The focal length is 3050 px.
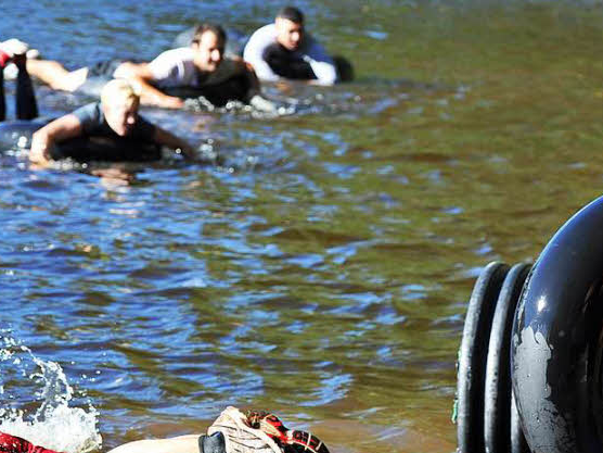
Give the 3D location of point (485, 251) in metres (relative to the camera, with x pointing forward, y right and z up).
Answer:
(22.69, 1.37, -0.19)

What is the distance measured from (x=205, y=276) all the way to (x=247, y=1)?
77.7 ft

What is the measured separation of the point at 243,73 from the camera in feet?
106

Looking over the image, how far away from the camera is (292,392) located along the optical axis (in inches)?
676

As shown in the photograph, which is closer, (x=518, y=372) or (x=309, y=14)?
(x=518, y=372)

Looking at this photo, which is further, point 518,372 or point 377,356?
point 377,356

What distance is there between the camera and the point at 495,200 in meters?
25.7

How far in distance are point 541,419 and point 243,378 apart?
6198mm

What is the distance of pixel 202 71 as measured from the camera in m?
32.0

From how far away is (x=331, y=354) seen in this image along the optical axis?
1850 centimetres

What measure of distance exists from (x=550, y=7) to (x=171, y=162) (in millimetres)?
19000

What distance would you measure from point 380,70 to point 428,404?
20087mm

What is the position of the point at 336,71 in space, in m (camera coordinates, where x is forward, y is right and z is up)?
(34.97, 0.40, 1.77)

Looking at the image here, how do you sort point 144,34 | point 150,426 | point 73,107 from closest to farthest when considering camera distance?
point 150,426 → point 73,107 → point 144,34

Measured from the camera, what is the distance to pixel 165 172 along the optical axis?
27553mm

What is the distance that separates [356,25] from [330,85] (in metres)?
7.47

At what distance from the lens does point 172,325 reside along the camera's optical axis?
19405 mm

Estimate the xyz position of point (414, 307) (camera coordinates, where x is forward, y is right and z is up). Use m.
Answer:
(20.22, 0.75, -0.54)

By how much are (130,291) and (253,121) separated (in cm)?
1123

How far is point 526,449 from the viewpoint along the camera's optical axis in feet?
50.4

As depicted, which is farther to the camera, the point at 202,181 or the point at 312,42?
the point at 312,42

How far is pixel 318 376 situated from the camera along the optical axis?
1778 centimetres

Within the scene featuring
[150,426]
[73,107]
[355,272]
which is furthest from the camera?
[73,107]
